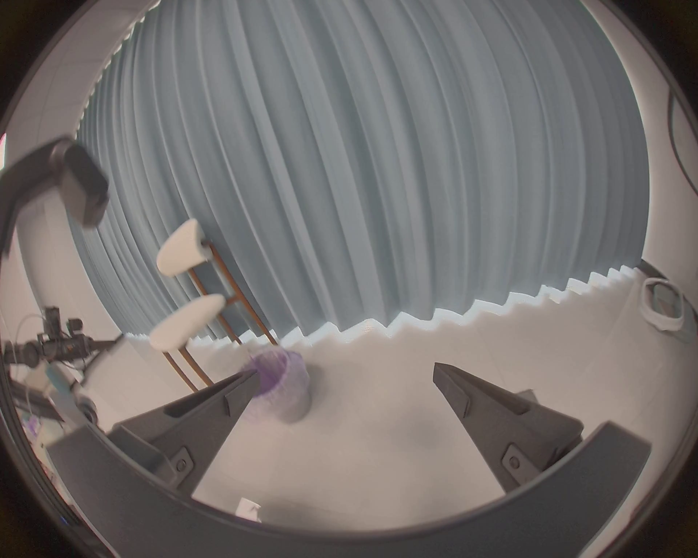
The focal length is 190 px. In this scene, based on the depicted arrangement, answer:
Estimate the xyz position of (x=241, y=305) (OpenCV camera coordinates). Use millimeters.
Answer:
(-649, 156, 1041)

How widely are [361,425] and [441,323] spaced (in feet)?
1.924

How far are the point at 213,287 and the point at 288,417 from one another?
84.3 centimetres

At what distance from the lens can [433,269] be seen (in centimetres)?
77.5

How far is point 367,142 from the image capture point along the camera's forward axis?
55.4 cm

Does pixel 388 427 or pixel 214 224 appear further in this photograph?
pixel 214 224

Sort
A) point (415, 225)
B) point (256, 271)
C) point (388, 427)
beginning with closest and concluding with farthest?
point (388, 427)
point (415, 225)
point (256, 271)

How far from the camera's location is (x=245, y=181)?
25.67 inches

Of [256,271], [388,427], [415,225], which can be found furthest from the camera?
[256,271]

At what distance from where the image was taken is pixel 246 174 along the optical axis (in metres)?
0.644

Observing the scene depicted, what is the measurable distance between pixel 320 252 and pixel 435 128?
2.097ft

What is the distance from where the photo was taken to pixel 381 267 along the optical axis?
31.56 inches

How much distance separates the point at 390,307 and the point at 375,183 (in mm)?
574

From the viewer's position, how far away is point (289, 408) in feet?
1.652

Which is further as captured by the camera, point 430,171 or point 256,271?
point 256,271

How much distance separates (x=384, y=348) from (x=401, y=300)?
0.832ft

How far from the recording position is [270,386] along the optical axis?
26.52 inches

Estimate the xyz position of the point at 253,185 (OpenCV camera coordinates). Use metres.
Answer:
(-0.390, -0.385, 0.669)

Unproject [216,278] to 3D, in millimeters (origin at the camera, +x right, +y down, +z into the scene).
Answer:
(-771, -6, 957)

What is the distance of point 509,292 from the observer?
765mm

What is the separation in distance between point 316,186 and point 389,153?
28.9 cm

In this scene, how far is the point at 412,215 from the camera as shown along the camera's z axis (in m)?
0.659

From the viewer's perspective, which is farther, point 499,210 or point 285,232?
point 285,232
